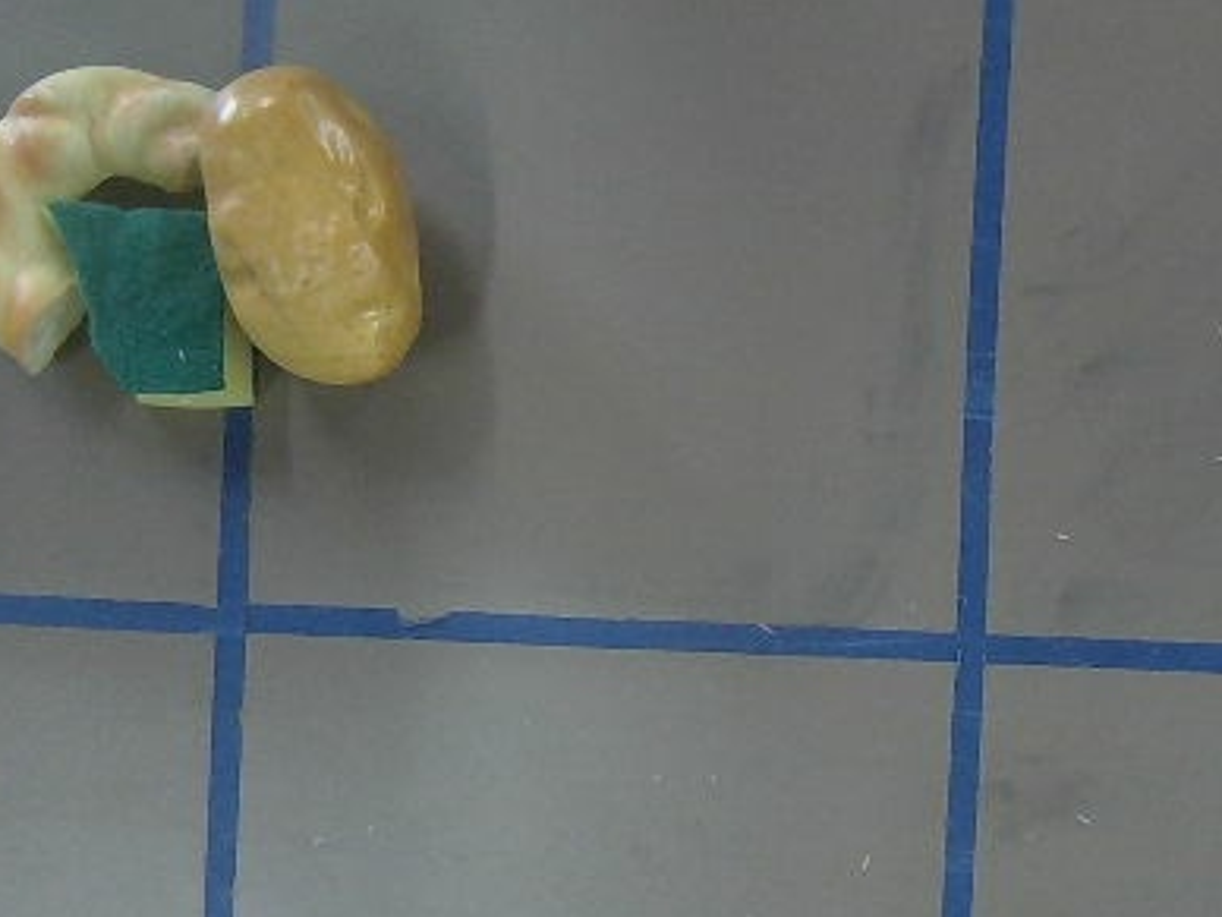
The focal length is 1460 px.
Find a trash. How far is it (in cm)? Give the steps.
Pixel: (190, 244)
Edge pixels: (126, 205), (190, 407)
Span in the image = sqrt((190 - 126)^2 + (407 - 205)^2) = 212 px
Physical span: about 6.4 cm
Distance = focal length * physical span / span in the image = 1460 * 6.4 / 212 = 44.1 cm
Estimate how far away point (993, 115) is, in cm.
48.1
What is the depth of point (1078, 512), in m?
0.485
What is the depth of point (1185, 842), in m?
0.489
